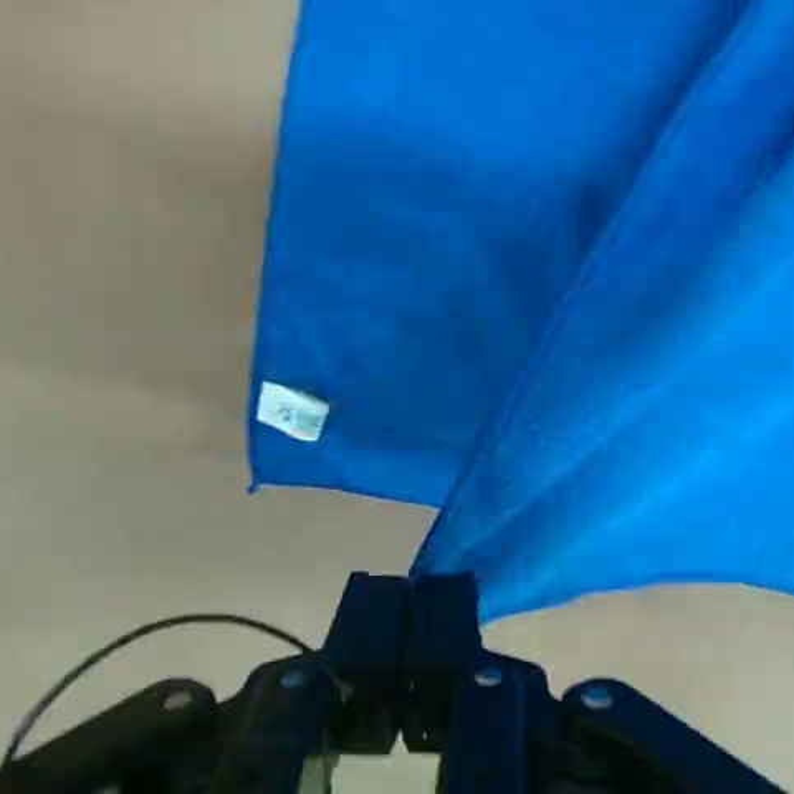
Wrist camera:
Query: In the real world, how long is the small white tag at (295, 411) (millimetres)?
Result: 34 mm
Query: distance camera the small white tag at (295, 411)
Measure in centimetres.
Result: 31.8 cm
